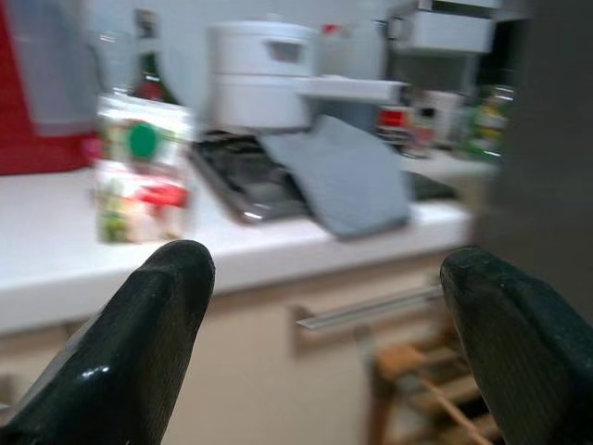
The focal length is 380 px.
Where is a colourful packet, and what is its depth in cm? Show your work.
Pixel: (140, 171)
Opposite edges: (142, 243), (144, 100)
Apparent size = sqrt((144 - 142)^2 + (243 - 100)^2) = 143 px
Physical size: about 12.2 cm
Depth = focal length * physical size / apparent size = 380 * 12.2 / 143 = 32.4 cm
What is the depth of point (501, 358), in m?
0.07
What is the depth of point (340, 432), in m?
0.48
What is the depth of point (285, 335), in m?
0.39
